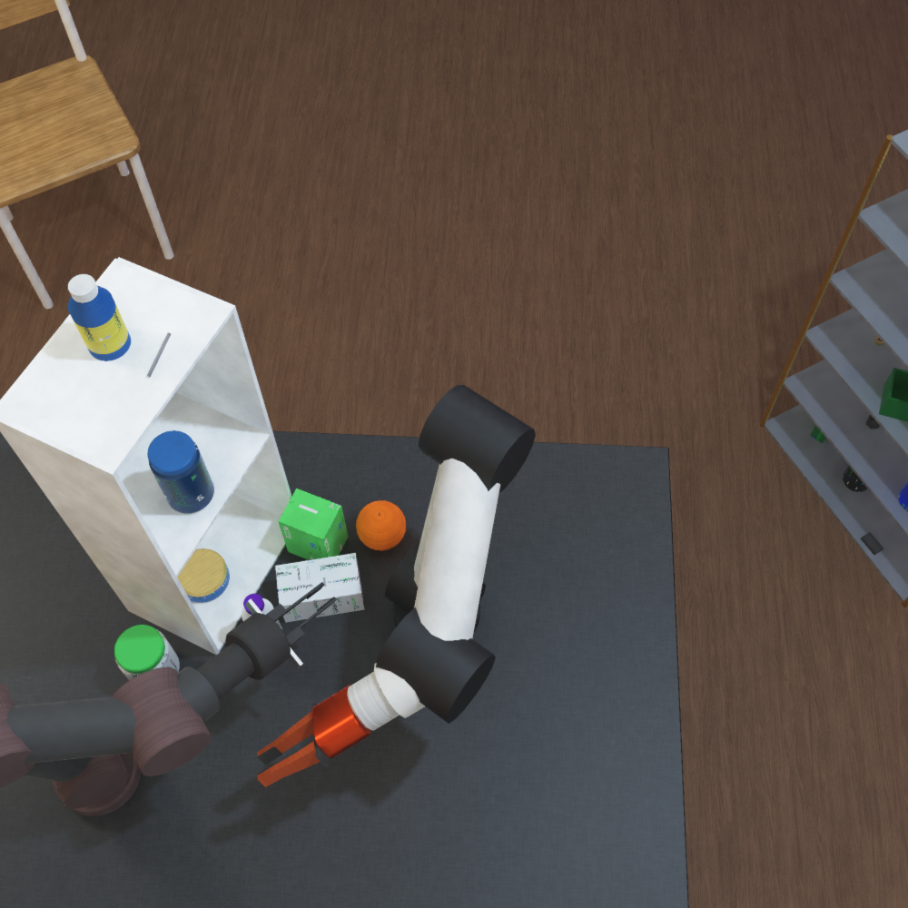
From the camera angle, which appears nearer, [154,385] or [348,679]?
[154,385]

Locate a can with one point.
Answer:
(204, 576)

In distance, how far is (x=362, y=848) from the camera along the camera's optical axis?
1.67 m

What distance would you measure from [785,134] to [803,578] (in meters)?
1.55

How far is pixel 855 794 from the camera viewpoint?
2628 mm

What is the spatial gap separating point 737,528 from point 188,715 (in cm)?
185.7

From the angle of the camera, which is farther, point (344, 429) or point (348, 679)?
point (344, 429)

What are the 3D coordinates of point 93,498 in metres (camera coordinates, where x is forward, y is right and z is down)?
(1.396, -0.443, 0.054)

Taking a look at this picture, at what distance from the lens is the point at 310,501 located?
5.962 ft

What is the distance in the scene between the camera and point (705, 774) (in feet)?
8.70

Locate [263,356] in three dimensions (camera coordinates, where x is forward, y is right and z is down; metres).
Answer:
(3.241, -0.544, -0.279)

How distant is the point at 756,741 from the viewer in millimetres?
2690

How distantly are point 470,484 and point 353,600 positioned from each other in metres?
0.43

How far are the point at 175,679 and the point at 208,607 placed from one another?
14.33 inches

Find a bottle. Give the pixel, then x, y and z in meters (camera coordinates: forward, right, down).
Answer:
(97, 319), at (1.287, -0.405, -0.153)

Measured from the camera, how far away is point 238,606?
1.85 m

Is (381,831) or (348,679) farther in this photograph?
(348,679)

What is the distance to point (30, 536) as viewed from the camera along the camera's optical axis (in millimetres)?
1924

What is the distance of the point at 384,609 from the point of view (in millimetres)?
1853
